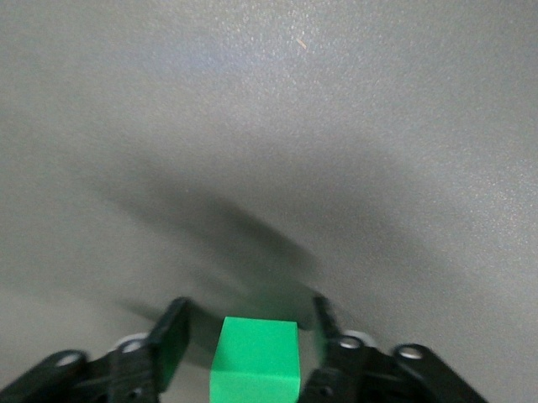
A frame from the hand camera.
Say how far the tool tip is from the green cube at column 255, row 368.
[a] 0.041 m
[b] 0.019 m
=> [a]
